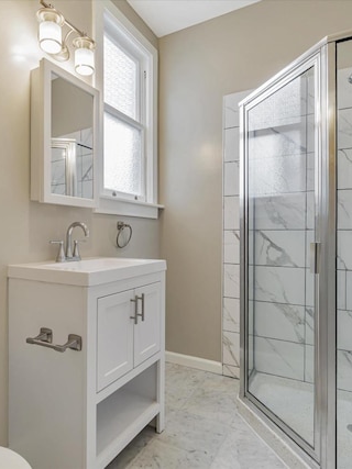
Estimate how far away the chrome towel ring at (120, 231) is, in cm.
217.6
